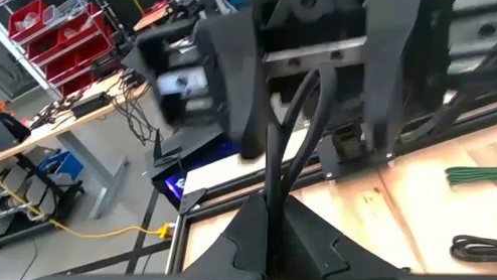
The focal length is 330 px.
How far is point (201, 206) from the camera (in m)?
0.708
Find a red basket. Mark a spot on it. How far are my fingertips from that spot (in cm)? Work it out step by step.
Where the fingertips would meet: at (274, 212), depth ≈ 11.0 cm
Red basket: at (36, 6), depth ≈ 428.0 cm
Ahead = object depth - fingertip depth = 428.0 - 11.0 = 417.0 cm
Right of the fingertips ≈ -276.6 cm
Down from the fingertips ≈ -199.5 cm
Total distance = √(ahead² + right² + down²) = √(417.0² + (-276.6)² + (-199.5)²) = 538.7 cm
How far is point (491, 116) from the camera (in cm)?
53.3
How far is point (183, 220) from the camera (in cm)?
69.7
